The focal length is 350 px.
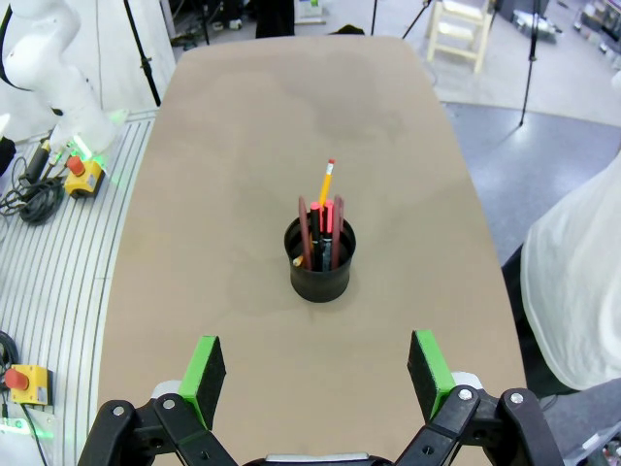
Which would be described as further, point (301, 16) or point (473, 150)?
point (301, 16)

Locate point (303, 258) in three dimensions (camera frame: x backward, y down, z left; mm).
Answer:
(-435, 18, 9)

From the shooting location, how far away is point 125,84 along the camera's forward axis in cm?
167.6

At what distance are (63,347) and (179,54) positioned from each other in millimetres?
2556

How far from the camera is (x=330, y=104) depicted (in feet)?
2.196

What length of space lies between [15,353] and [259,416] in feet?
1.929

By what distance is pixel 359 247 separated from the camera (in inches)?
20.15

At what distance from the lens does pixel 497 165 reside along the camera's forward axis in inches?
71.48

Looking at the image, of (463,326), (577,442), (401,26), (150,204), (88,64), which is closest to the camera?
(463,326)

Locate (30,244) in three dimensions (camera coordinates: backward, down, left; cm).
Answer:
(-68.1, 0.0, 69.6)

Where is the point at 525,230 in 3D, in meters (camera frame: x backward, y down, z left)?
(-1.605, -0.071, -1.116)

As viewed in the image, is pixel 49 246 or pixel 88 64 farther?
pixel 88 64

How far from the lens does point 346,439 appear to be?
382mm

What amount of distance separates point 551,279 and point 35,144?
55.04 inches

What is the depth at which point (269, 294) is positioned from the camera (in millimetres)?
479

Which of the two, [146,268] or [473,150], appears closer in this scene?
[146,268]

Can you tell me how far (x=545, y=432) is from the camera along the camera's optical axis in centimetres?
6.9

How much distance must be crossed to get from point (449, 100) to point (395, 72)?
161.2 centimetres

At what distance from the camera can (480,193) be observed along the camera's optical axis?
1.723m

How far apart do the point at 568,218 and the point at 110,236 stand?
0.889m

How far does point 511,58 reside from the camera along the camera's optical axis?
2.384m

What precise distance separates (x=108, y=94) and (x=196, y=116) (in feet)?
4.697

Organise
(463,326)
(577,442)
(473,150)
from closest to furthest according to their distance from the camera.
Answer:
(463,326)
(577,442)
(473,150)
